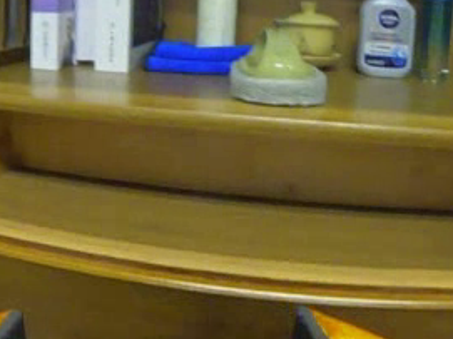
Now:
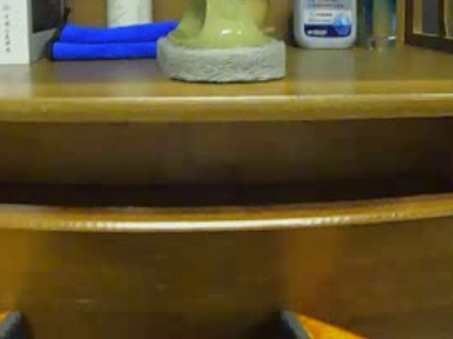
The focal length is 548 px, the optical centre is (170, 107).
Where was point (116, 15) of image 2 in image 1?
[203, 36]
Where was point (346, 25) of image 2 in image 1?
[403, 58]
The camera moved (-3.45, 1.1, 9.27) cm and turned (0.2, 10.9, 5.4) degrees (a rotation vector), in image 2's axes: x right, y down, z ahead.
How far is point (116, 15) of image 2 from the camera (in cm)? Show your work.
Match in image 1: (203, 36)
Lens distortion: too large to triangulate
Estimated depth ≈ 50.3 cm
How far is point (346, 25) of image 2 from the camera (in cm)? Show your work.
Match in image 1: (403, 58)
Lens distortion: too large to triangulate
Estimated depth ≈ 51.4 cm
